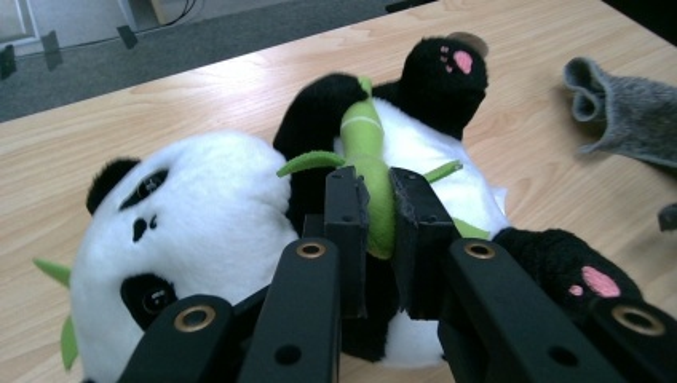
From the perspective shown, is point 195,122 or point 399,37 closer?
point 195,122

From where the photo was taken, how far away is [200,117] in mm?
295

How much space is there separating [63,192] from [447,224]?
280 mm

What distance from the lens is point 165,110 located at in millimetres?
296

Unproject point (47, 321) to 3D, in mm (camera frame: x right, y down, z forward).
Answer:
(-172, 77, 203)

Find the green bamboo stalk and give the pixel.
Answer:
[376, 192]

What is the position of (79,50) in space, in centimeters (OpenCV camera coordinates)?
(-92.8, -50.7, 122.8)

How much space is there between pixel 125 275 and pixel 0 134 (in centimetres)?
25.5

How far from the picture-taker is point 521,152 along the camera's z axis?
310 mm

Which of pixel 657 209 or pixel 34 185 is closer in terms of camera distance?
pixel 34 185

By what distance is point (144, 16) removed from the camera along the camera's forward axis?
1.326m

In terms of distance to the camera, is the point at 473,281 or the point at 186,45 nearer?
the point at 473,281

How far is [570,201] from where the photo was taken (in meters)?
0.286

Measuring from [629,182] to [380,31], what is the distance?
11.17 inches

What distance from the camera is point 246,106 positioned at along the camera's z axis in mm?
307

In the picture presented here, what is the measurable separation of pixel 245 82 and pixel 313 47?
8.7cm

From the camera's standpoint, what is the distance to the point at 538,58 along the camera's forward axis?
1.277 feet

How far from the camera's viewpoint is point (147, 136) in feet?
0.917
